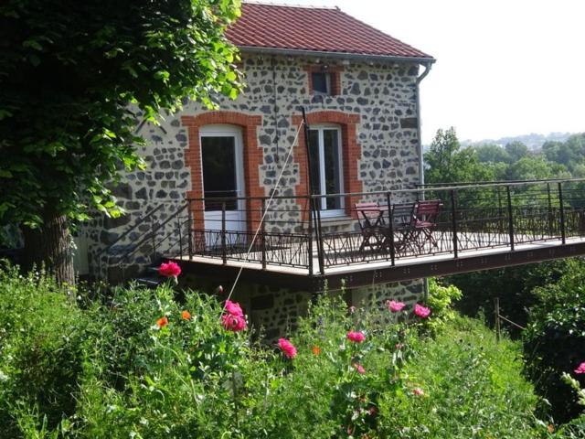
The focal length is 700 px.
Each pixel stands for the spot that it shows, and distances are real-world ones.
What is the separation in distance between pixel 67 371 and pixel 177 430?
3.65ft

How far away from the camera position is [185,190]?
11.8m

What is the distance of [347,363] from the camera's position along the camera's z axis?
12.7ft

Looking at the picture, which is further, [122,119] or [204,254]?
[204,254]

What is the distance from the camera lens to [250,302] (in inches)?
453

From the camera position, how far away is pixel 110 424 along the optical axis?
12.4ft

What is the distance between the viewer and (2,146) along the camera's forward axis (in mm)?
7070

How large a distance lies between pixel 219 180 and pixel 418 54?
4964 mm

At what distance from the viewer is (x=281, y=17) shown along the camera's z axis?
47.6 ft

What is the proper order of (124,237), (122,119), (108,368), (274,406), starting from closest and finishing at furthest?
(274,406), (108,368), (122,119), (124,237)

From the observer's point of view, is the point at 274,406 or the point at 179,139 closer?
the point at 274,406

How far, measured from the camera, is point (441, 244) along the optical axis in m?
10.8

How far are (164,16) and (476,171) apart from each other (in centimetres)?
2955

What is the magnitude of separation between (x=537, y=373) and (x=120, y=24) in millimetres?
5465

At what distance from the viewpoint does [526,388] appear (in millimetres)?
5316

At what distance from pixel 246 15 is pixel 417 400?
1129cm

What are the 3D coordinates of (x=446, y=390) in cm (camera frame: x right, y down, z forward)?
(83, 92, 377)

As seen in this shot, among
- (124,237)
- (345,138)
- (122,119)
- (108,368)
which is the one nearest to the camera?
(108,368)

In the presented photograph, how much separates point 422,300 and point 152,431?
1087 centimetres

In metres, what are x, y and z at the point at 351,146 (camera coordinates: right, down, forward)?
(1.15, -1.42, 13.57)

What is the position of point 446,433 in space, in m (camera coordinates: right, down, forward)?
(0.78, 1.08, 3.52)

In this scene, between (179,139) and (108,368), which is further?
(179,139)

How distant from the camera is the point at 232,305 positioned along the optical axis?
419 cm
